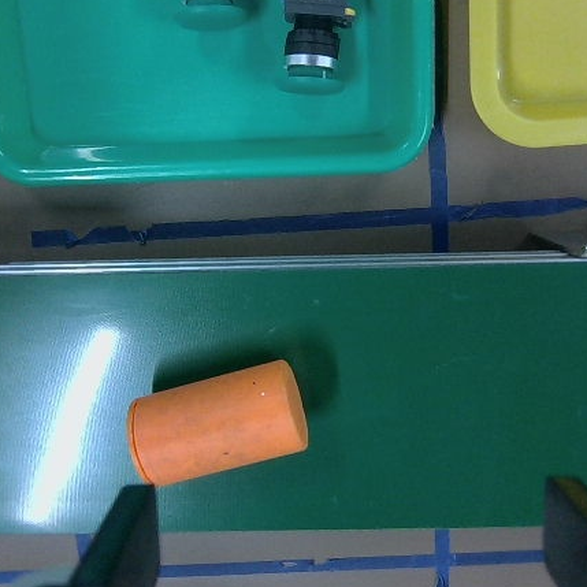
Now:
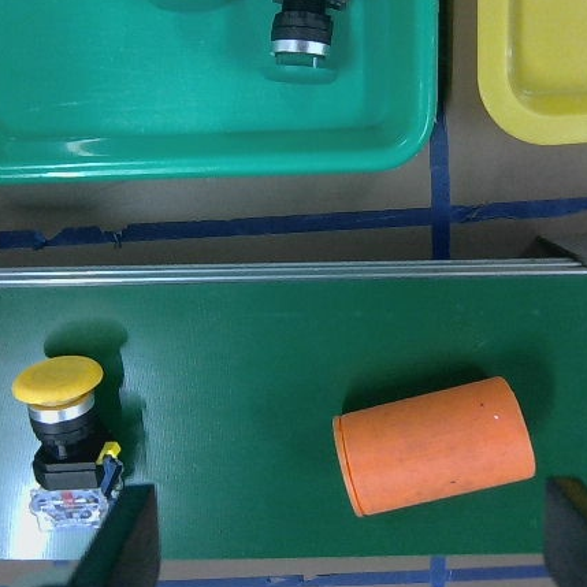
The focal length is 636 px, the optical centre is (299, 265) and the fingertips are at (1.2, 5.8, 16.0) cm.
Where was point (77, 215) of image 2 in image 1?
[106, 216]
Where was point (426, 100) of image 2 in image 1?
[424, 108]
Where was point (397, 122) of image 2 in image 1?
[398, 128]
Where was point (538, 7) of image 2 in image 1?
[526, 24]
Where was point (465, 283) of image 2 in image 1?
[456, 271]
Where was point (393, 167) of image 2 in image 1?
[394, 169]
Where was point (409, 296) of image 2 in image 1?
[405, 283]
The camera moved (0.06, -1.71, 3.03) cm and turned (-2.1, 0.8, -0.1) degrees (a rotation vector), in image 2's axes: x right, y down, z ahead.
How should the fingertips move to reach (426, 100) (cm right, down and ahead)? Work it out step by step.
In image 1: (424, 108)
Lens distortion: small, but the parallax is too slight for a reliable depth
Depth by eye ~ 31.0 cm
Right of the camera = (x - centre x) * depth / focal length = (426 - 299) * 31.0 / 636 = 6.2 cm
Down from the camera = (y - centre y) * depth / focal length = (100 - 265) * 31.0 / 636 = -8.0 cm
From the fingertips = (right, down, depth) - fingertips = (6.2, -8.0, 31.0) - (1.2, 5.8, 16.0) = (5.0, -13.8, 15.0) cm
Between the fingers? no
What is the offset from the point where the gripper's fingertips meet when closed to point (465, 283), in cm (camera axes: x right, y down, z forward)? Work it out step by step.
In image 1: (456, 271)
Lens distortion: small
Without the rotation = (456, 271) rotated by (2.1, -0.8, 0.1) degrees = (447, 248)
Shift in y = 248 - 283 = -35 px
Pixels from centre = 248 - 265 = -17 px
Depth = (focal length * move down - pixels from centre * move ahead) / shift = (636 * (-1.71) - (-17) * 3.03) / (-35) = (-1087.56 - (-51.51)) / (-35) = -1036.05 / (-35) = 29.6 cm
Right of the camera = (x - centre x) * depth / focal length = (465 - 299) * 29.6 / 636 = 7.7 cm
Down from the camera = (y - centre y) * depth / focal length = (283 - 265) * 29.6 / 636 = 0.8 cm
From the fingertips = (right, down, depth) - fingertips = (7.7, 0.8, 29.6) - (1.2, 5.8, 16.0) = (6.5, -5.0, 13.6) cm
Between the fingers? no
